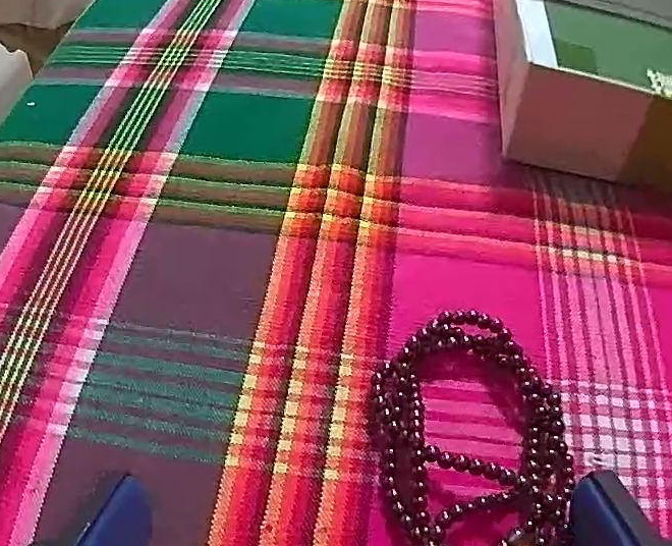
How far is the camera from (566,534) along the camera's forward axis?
0.111 m

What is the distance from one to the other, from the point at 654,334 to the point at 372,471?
0.083m

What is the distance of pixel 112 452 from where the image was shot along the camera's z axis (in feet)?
0.406

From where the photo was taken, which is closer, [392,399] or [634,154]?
[392,399]

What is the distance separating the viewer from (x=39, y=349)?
139 millimetres

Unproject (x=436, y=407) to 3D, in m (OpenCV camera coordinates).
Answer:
(0.022, 0.030, 0.134)

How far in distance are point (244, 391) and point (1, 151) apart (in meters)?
0.123

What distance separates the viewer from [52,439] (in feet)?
0.408

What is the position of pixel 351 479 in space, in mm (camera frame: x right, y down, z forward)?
(3, 42, 123)

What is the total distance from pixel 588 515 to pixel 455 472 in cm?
3.1

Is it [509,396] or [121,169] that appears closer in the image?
[509,396]

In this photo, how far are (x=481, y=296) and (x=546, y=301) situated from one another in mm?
17

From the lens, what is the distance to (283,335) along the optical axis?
5.68 inches

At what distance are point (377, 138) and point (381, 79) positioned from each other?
0.108 feet

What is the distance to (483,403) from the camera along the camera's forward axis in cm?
13.5

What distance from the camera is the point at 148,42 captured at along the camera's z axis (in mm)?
226

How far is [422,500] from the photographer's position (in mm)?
117

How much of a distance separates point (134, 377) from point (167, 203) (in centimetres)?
5.5

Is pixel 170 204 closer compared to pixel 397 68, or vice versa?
pixel 170 204

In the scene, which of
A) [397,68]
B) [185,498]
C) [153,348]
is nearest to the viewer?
[185,498]

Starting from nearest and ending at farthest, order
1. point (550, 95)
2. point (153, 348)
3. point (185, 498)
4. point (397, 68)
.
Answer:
point (185, 498) < point (153, 348) < point (550, 95) < point (397, 68)

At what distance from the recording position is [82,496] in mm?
117

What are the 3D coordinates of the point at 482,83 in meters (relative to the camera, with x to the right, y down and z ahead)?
(0.052, -0.069, 0.214)
